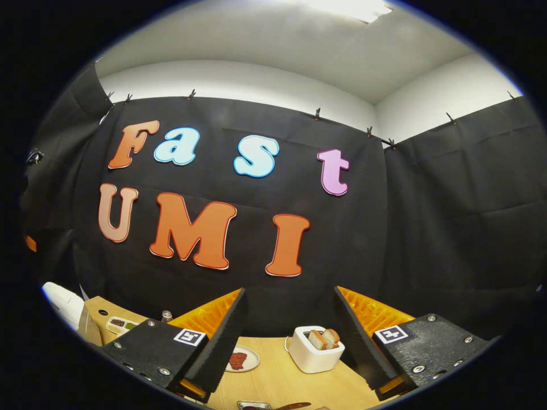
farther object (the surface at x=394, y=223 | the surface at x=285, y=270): The surface at x=394, y=223
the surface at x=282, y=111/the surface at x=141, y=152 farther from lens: The surface at x=282, y=111
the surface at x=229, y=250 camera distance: 30in
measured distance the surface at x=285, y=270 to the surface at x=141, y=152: 39in
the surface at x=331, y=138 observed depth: 40in
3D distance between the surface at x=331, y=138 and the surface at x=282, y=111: 14in
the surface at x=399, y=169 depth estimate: 40in
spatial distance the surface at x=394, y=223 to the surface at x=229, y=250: 37in
